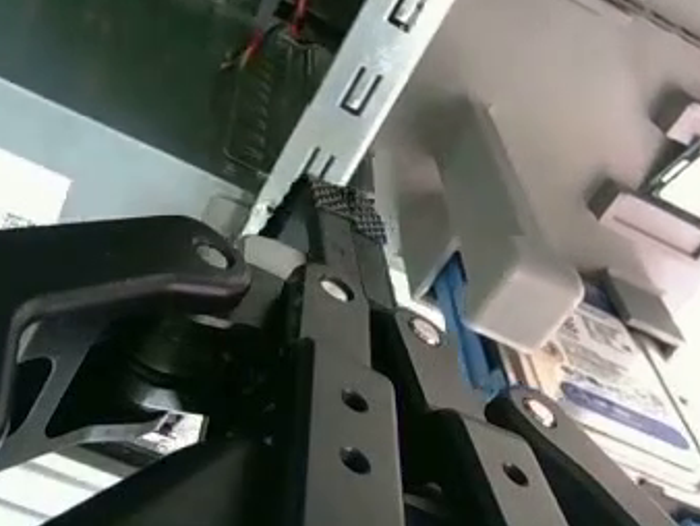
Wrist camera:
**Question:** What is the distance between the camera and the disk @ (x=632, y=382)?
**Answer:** ~0.341 m

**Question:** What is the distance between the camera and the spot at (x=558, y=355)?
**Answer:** ~0.326 m

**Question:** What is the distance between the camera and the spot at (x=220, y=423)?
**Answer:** ~0.111 m

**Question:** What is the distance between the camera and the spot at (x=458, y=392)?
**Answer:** ~0.116 m

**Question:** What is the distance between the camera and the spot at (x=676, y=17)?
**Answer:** ~0.351 m

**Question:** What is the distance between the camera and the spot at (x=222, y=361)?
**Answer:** ~0.110 m

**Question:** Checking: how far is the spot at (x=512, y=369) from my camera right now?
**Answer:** ~0.298 m

